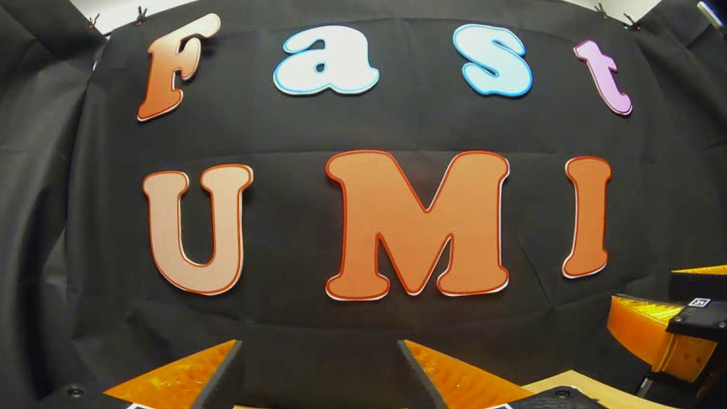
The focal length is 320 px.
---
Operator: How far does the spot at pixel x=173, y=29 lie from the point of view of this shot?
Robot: Around 558 millimetres.
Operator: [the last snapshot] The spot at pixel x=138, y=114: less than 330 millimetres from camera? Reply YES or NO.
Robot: NO.
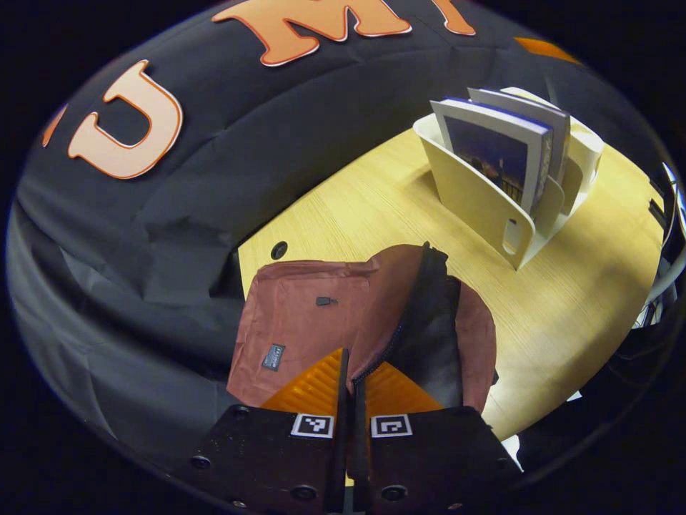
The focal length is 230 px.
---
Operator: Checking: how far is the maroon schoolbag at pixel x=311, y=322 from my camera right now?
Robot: Around 348 millimetres.
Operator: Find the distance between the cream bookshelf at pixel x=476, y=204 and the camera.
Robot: Around 296 millimetres.
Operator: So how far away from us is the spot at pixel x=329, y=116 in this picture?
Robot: Around 439 millimetres.
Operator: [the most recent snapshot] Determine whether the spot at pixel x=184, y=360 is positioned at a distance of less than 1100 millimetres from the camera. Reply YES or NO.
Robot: YES.
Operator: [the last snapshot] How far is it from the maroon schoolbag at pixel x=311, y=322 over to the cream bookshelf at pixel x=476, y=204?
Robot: Around 331 millimetres.
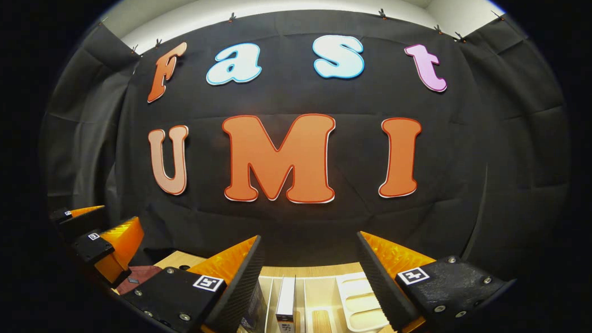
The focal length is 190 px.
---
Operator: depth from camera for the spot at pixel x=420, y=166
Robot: Around 516 millimetres.
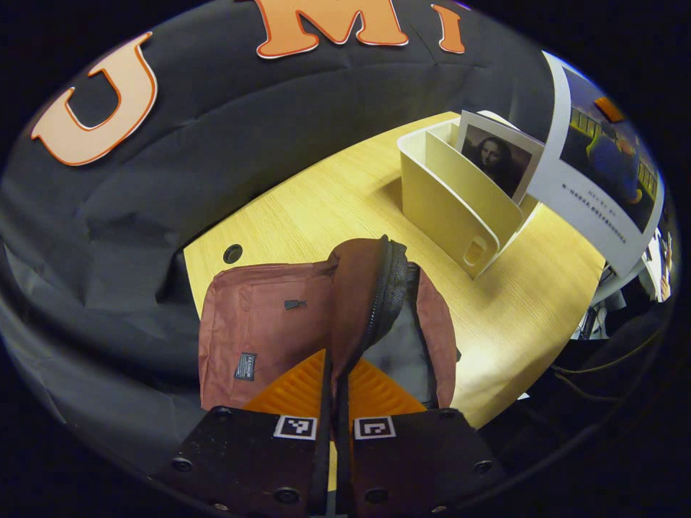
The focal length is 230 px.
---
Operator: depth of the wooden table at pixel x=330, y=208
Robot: Around 524 millimetres.
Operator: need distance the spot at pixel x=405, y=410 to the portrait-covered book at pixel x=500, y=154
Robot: Around 437 millimetres.
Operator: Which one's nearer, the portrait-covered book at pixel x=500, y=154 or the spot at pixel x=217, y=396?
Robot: The spot at pixel x=217, y=396.
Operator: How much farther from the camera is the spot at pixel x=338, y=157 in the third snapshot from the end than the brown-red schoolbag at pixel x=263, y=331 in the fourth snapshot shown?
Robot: 233 millimetres.
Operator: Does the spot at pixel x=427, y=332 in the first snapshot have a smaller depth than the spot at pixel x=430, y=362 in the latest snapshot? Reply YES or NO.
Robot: NO.
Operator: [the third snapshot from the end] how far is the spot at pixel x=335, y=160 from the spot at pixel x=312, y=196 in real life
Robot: Around 131 millimetres.
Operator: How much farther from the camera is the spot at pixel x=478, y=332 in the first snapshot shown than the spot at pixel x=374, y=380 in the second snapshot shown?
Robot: 455 millimetres.
